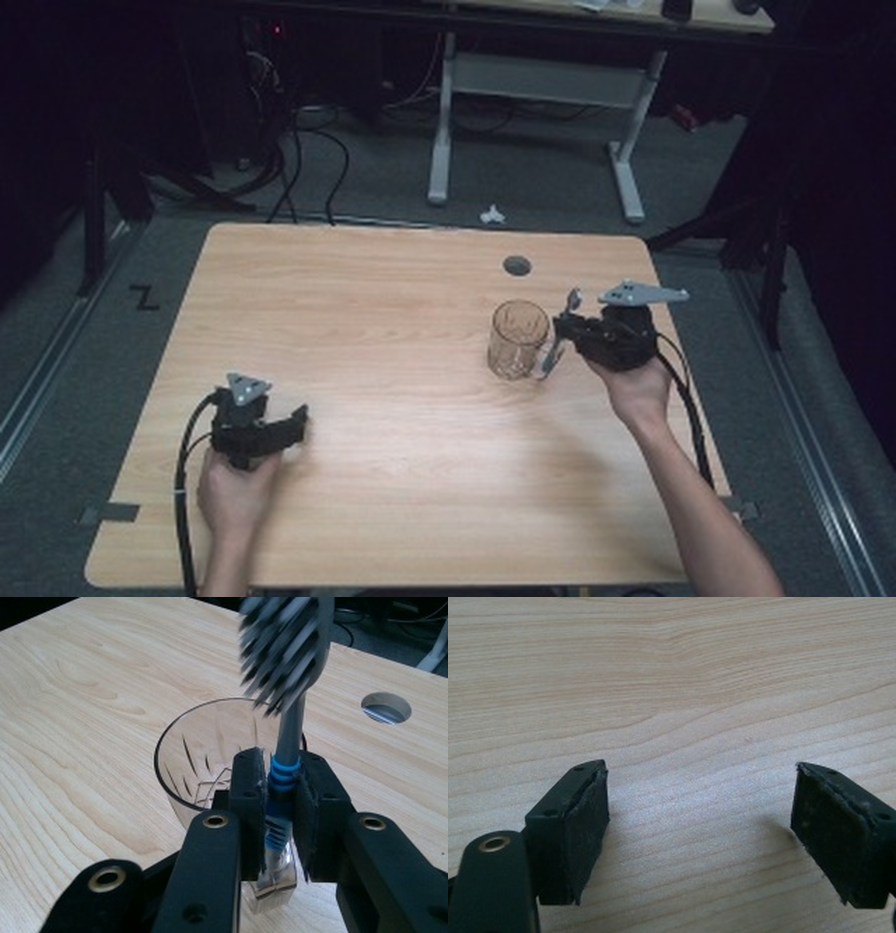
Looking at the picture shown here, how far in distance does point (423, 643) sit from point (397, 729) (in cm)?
157.6

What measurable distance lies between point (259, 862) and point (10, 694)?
0.429 meters

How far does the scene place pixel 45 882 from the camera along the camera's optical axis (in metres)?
0.232

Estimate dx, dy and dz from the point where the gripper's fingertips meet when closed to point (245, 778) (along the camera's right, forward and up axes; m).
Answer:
(-0.013, -0.023, 0.003)

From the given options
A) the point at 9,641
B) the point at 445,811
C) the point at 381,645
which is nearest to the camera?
the point at 445,811

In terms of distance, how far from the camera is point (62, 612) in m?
0.534

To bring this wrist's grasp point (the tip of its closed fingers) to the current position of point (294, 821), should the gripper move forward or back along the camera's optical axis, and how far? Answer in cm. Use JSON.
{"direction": "back", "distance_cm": 1.8}

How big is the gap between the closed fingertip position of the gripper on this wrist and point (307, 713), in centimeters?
21.8

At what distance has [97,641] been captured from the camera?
458mm

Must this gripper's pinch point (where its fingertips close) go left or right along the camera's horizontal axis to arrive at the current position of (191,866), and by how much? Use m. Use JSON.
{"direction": "left", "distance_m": 0.025}

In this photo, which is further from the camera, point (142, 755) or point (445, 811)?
point (142, 755)

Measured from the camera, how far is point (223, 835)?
0.225 ft

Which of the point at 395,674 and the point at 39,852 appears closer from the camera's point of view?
the point at 39,852

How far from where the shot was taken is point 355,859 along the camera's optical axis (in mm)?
65

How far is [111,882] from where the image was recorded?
0.063 meters

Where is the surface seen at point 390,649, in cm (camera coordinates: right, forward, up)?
(84.4, 146.9, 58.8)

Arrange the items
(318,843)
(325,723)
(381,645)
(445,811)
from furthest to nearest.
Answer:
1. (381,645)
2. (325,723)
3. (445,811)
4. (318,843)

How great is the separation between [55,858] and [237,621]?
0.382 m

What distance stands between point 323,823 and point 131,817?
0.211 m

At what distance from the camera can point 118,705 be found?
0.355 m

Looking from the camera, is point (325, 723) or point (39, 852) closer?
point (39, 852)

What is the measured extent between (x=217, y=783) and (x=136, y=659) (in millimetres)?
261

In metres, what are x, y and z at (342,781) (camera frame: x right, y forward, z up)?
(0.101, 0.252, -0.014)

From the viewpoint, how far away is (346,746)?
0.906ft

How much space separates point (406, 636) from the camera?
1520 mm

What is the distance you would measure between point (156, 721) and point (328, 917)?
0.245 metres

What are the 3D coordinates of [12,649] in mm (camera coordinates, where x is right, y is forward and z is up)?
(-307, 470, 168)
